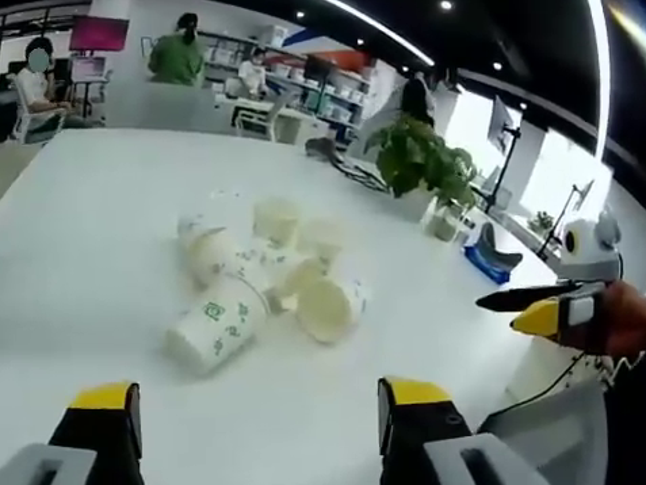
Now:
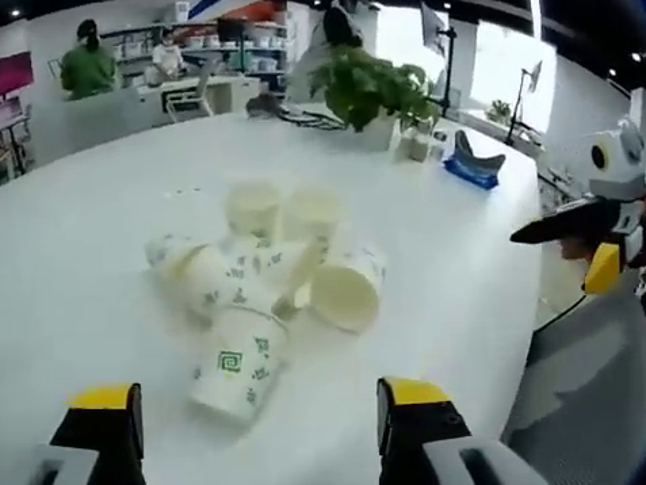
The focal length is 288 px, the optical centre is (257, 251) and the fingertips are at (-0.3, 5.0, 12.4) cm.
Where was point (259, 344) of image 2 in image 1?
[241, 309]
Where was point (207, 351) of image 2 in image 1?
[199, 300]
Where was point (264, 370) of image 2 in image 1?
[237, 330]
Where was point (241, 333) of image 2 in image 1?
[230, 296]
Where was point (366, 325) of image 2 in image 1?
[336, 343]
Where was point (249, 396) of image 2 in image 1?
[217, 344]
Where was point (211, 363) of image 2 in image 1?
[198, 310]
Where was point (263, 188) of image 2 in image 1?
[288, 204]
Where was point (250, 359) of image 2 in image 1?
[229, 316]
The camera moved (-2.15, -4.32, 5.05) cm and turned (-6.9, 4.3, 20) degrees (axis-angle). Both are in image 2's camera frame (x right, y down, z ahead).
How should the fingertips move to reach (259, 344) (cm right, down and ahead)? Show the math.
In image 1: (241, 309)
Lens distortion: small
Without the rotation = (241, 309) rotated by (6.9, -4.3, -20) degrees = (235, 280)
Shift in y = 280 - 344 = -64 px
Pixels from centre = 280 - 251 = 29 px
Depth = (focal length · move down - pixels from centre · move ahead) / shift = (288 · (-4.32) - 29 · 5.05) / (-64) = (-1244.16 - 146.45) / (-64) = -1390.61 / (-64) = 21.7 cm
Right of the camera ≈ 0.2 cm
Down from the camera ≈ 7.3 cm
From the fingertips = (right, down, depth) - fingertips = (0.2, 7.3, 21.7) - (-0.3, 5.0, 12.4) = (0.5, 2.3, 9.3) cm
Is that point where the fingertips would close? no
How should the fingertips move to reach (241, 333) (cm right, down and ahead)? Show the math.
In image 1: (230, 296)
Lens distortion: small
Without the rotation = (230, 296) rotated by (6.9, -4.3, -20) degrees = (220, 272)
Shift in y = 272 - 333 = -61 px
Pixels from centre = 272 - 251 = 21 px
Depth = (focal length · move down - pixels from centre · move ahead) / shift = (288 · (-4.32) - 21 · 5.05) / (-61) = (-1244.16 - 106.05) / (-61) = -1350.21 / (-61) = 22.1 cm
Right of the camera ≈ -1.2 cm
Down from the camera ≈ 6.6 cm
From the fingertips = (right, down, depth) - fingertips = (-1.2, 6.6, 22.1) - (-0.3, 5.0, 12.4) = (-0.9, 1.6, 9.7) cm
Is that point where the fingertips would close? no
